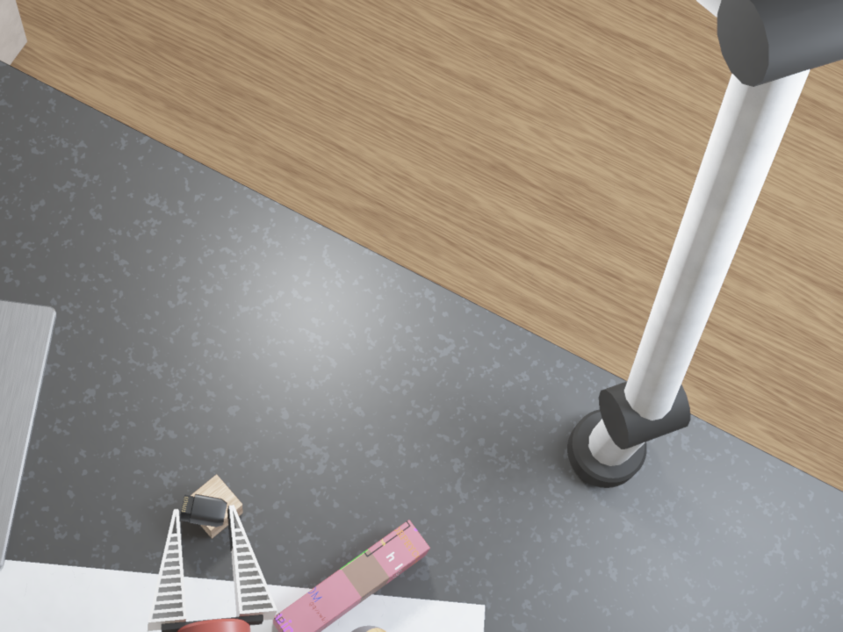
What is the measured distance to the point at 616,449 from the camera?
4.916 ft

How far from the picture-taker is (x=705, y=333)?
2591mm

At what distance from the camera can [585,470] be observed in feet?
5.097

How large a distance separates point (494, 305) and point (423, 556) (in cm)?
108.8

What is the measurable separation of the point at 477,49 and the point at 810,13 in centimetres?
186.9

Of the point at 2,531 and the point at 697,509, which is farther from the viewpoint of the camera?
the point at 697,509

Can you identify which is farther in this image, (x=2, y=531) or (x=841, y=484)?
(x=841, y=484)

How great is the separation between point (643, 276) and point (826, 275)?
1.209ft

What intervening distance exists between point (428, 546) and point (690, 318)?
0.429 meters

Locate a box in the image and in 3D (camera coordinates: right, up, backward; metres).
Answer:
(354, 582), at (-0.072, -0.286, -1.465)

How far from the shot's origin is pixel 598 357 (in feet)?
8.359

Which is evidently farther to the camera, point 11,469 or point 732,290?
point 732,290

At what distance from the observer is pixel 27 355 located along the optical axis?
1.544m

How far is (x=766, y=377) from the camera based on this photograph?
257.3 centimetres

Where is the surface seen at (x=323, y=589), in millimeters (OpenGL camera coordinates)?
(-104, -292, -1459)

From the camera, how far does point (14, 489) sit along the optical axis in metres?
1.491

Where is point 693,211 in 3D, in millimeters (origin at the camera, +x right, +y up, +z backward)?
(223, 85, -1120)

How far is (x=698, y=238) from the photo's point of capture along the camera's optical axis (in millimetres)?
1134
